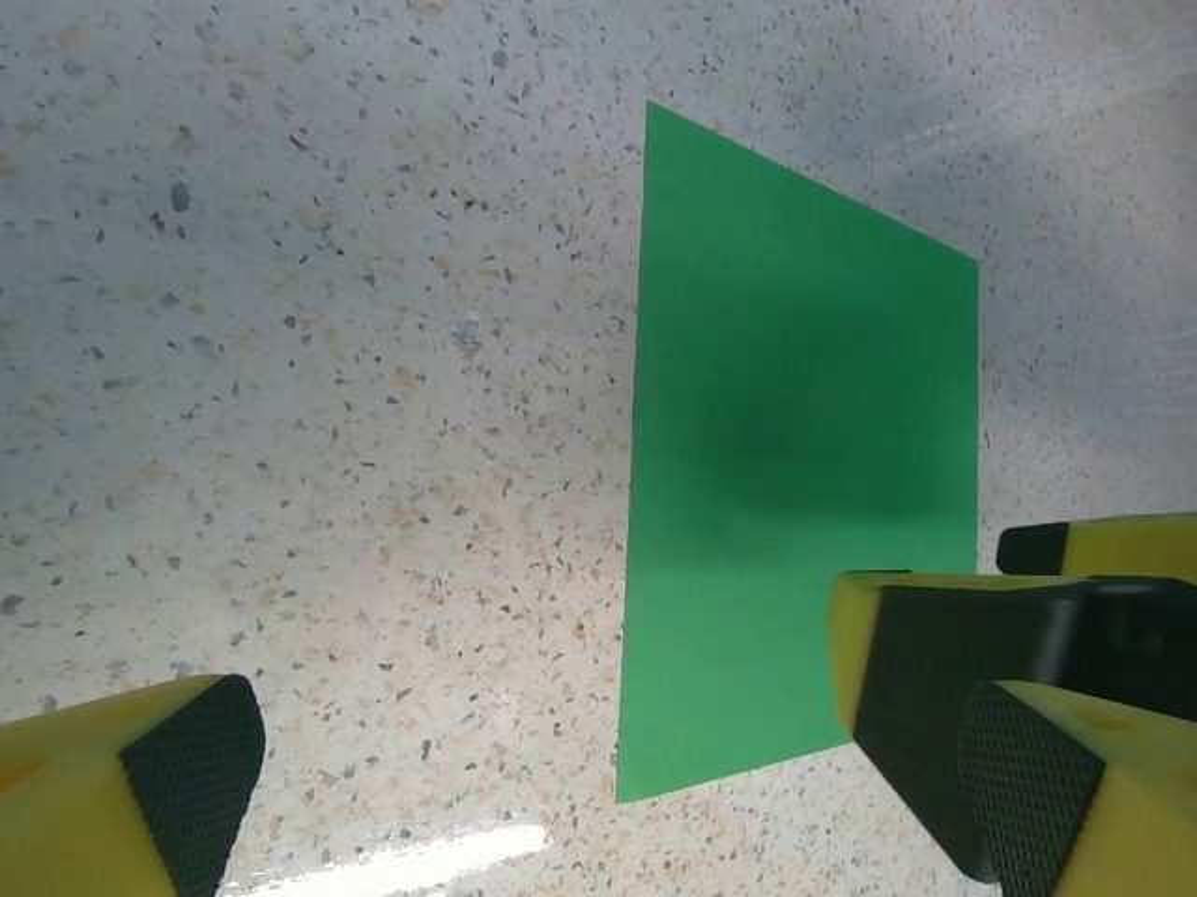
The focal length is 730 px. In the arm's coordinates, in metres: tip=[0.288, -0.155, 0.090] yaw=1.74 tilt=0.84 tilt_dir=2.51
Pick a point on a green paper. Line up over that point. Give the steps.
Green paper: at (805, 421)
Where the gripper would land: (375, 626)
Error right in the image ≈ 0.146 m
Error up in the image ≈ 0.055 m
Image right, in the arm's axes = (cos(yaw), sin(yaw)) = (cos(1.74), sin(1.74)) = (-0.168, 0.986)
Image up, in the arm's axes = (-sin(yaw), cos(yaw)) = (-0.986, -0.168)
Move = error right * image right + error up * image up = 0.146 * (-0.168, 0.986) + 0.055 * (-0.986, -0.168) = (-0.079, 0.135) m
Goal = tip + move = (0.288, -0.155) + (-0.079, 0.135) = (0.209, -0.020) m
Length of the move = sqrt((-0.079)^2 + 0.135^2) = 0.156 m
Lined up before moving (within 0.02 m)? 0.156 >= 0.02, so no
